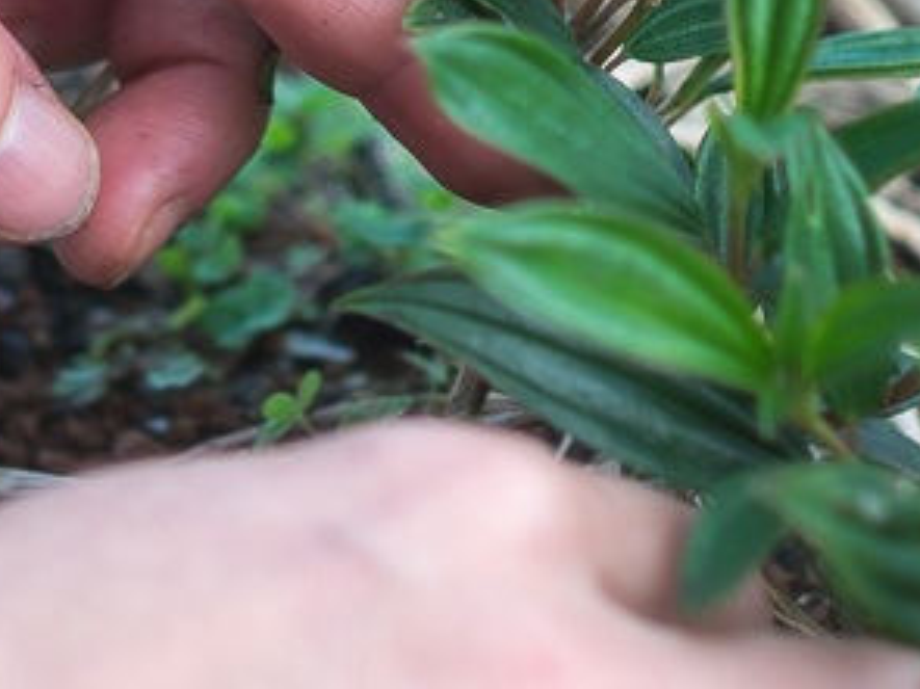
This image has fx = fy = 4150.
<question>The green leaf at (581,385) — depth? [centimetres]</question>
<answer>47.7 cm</answer>
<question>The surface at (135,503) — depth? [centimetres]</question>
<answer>45.3 cm</answer>
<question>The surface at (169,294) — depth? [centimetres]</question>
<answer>66.2 cm</answer>
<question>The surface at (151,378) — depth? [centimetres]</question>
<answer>61.9 cm</answer>
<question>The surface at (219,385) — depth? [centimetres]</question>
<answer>63.2 cm</answer>
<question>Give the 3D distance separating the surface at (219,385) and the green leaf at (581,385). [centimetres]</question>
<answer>16.2 cm</answer>
